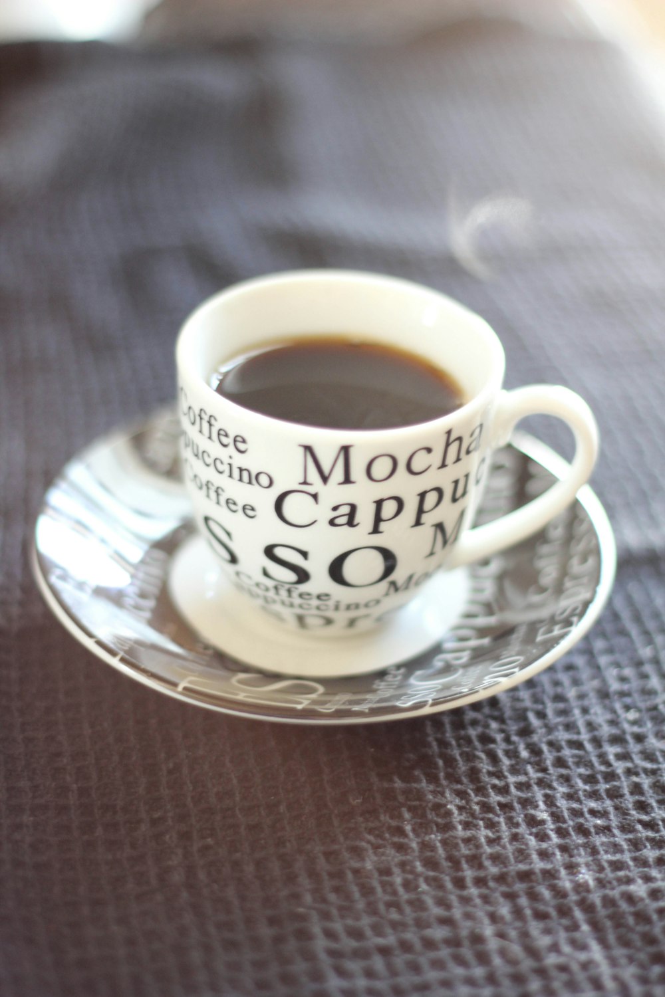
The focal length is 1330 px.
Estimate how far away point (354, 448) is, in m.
0.25
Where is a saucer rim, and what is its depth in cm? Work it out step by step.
Position in the image: (329, 720)
Edge pixels: (62, 624), (612, 584)
Apparent size = sqrt((612 - 62)^2 + (624 - 584)^2) = 551 px
Real size: about 11.2 cm
Depth = focal length * real size / apparent size = 1330 * 11.2 / 551 = 27.0 cm
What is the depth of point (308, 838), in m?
0.25
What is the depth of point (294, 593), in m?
0.27
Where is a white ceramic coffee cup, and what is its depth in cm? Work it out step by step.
Position in the image: (353, 482)
Edge pixels: (183, 452), (595, 456)
Apparent size = sqrt((595 - 183)^2 + (456 - 452)^2) = 412 px
Real size: about 8.4 cm
Depth = focal length * real size / apparent size = 1330 * 8.4 / 412 = 27.1 cm
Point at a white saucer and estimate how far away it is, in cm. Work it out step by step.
Position in the image: (435, 649)
Edge pixels: (37, 569), (595, 617)
Apparent size = sqrt((595 - 37)^2 + (617 - 569)^2) = 560 px
Real size: about 12.0 cm
Depth = focal length * real size / apparent size = 1330 * 12.0 / 560 = 28.5 cm
